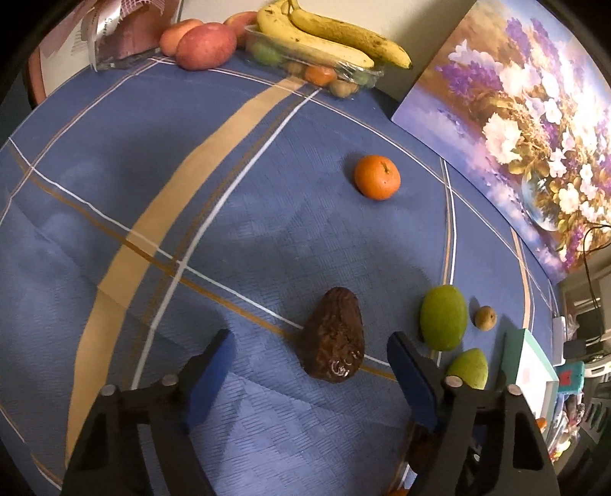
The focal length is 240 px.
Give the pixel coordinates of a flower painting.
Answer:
(515, 126)

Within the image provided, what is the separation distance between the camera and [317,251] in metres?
0.155

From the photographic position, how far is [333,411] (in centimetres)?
12.5

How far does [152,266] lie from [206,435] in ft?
0.336

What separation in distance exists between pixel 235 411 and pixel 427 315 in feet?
0.463

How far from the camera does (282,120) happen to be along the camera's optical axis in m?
0.186

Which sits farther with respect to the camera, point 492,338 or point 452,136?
point 452,136

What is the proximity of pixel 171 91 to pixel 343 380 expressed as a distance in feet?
0.979

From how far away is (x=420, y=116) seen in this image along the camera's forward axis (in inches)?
9.43

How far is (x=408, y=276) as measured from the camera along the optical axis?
174 millimetres

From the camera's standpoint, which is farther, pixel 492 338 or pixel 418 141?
pixel 418 141

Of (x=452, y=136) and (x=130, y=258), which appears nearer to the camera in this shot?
(x=130, y=258)

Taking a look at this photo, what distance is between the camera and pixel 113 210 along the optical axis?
0.115 m

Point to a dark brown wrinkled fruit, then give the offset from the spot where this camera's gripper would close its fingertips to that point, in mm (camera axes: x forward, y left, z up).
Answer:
[333, 335], offset (-17, -13, 1)

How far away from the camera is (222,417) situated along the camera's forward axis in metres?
0.104

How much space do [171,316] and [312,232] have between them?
0.345ft

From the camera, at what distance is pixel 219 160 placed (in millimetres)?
152

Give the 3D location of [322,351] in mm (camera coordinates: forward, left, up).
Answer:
(109, -7, -40)

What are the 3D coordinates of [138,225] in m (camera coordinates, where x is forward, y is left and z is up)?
(0.119, 0.109, 0.027)
